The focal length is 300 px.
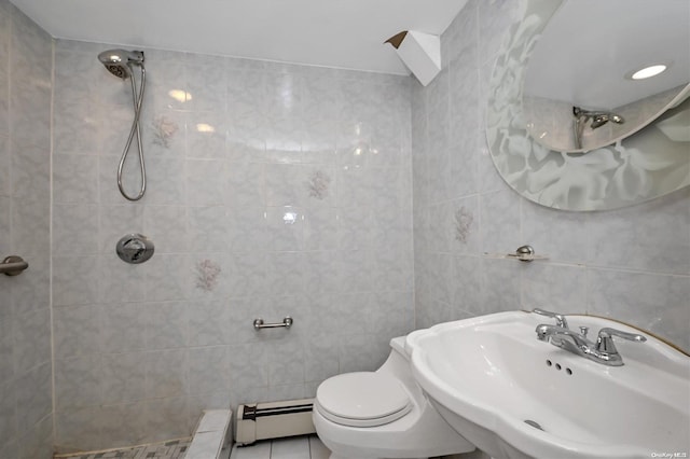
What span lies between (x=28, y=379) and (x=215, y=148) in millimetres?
1385

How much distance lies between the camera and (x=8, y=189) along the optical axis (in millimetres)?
1278

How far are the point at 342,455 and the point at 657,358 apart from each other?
3.39 ft

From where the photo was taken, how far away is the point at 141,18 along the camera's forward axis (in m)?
1.40

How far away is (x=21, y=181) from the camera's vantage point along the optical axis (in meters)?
1.34

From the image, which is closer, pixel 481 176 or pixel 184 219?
pixel 481 176

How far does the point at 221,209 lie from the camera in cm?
165

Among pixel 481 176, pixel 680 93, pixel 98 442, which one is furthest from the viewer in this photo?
pixel 98 442

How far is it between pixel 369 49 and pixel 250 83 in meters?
0.70

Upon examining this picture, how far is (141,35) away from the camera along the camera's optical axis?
1.50 metres

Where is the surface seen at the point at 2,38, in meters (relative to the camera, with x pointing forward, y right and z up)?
(1.25, -1.44, 0.81)

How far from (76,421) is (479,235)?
7.12ft

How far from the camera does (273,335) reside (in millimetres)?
1691

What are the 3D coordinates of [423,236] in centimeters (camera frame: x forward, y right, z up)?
(174, 46, -4)

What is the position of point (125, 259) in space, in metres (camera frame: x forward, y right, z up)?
(1.55, -1.14, -0.15)

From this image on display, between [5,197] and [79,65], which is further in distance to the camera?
[79,65]

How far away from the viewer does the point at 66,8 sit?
52.4 inches

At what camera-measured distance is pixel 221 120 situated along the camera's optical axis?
5.47 ft

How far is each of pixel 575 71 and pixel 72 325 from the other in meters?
2.37

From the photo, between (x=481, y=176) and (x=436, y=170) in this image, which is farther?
(x=436, y=170)

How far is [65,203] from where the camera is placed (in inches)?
59.6

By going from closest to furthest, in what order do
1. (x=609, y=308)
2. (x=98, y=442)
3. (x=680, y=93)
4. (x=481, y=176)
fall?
(x=680, y=93) < (x=609, y=308) < (x=481, y=176) < (x=98, y=442)

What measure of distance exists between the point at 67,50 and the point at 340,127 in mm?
1461
